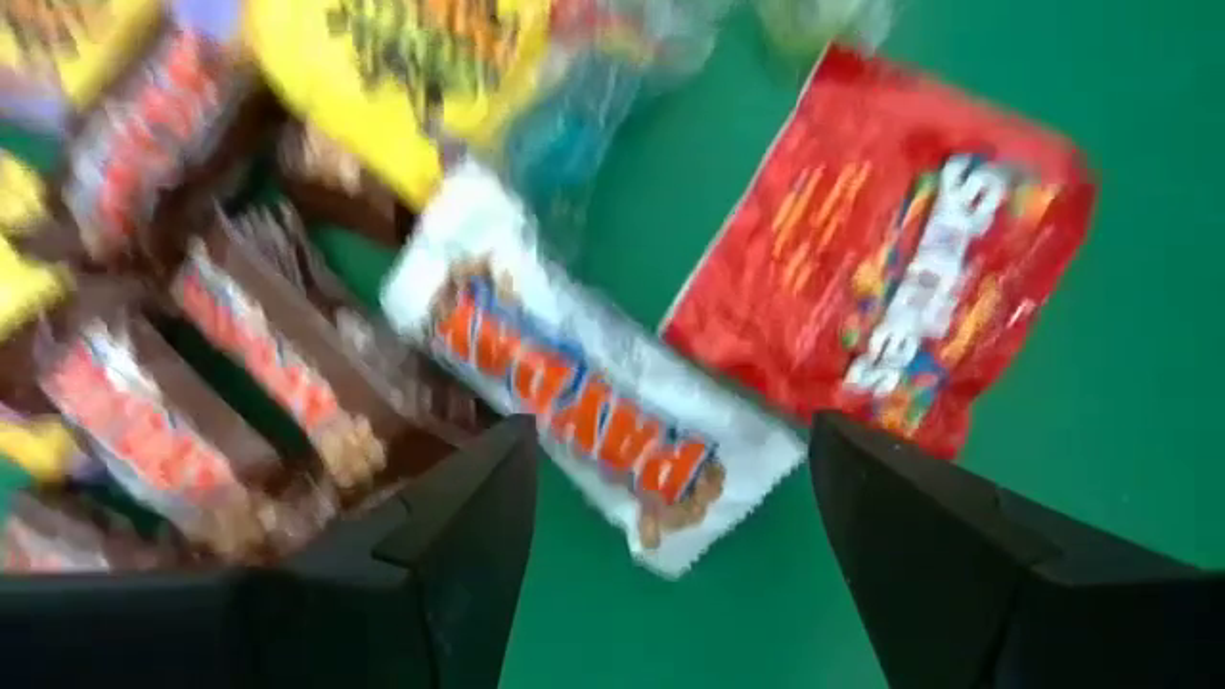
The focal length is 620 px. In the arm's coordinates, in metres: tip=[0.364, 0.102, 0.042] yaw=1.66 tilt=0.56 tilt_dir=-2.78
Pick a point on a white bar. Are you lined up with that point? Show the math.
White bar: at (573, 391)
Spot straight below the gripper: (678, 450)
Error right in the image ≈ -0.023 m
Error up in the image ≈ 0.013 m
Image right, in the arm's axes = (cos(yaw), sin(yaw)) = (cos(1.66), sin(1.66)) = (-0.089, 0.996)
Image up, in the arm's axes = (-sin(yaw), cos(yaw)) = (-0.996, -0.089)
Move = error right × image right + error up × image up = -0.023 × (-0.089, 0.996) + 0.013 × (-0.996, -0.089) = (-0.011, -0.024) m
Target = tip + move = (0.364, 0.102) + (-0.011, -0.024) = (0.353, 0.078) m
Length of the move = √((-0.011)² + (-0.024)²) = 0.026 m
Lined up (within 0.02 m)? 0.026 ≥ 0.02, so no
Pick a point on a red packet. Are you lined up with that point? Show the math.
Red packet: at (900, 249)
Spot straight below the gripper: (678, 450)
Error right in the image ≈ 0.052 m
Error up in the image ≈ 0.046 m
Image right, in the arm's axes = (cos(yaw), sin(yaw)) = (cos(1.66), sin(1.66)) = (-0.089, 0.996)
Image up, in the arm's axes = (-sin(yaw), cos(yaw)) = (-0.996, -0.089)
Move = error right × image right + error up × image up = 0.052 × (-0.089, 0.996) + 0.046 × (-0.996, -0.089) = (-0.050, 0.048) m
Target = tip + move = (0.364, 0.102) + (-0.050, 0.048) = (0.314, 0.150) m
Length of the move = √((-0.050)² + 0.048²) = 0.069 m
Lined up (within 0.02 m)? 0.069 ≥ 0.02, so no
